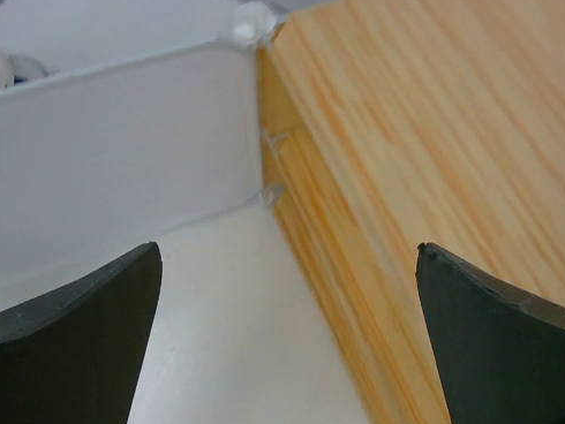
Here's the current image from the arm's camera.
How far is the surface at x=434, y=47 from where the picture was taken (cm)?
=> I'd say 33.0 centimeters.
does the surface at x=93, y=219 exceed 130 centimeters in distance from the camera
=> nope
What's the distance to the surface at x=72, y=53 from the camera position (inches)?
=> Close to 28.6 inches.
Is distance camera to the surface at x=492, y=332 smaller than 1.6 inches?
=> nope
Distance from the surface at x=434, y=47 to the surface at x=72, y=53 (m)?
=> I get 0.617 meters.
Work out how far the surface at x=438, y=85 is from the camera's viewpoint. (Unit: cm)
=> Approximately 31.6 centimeters.
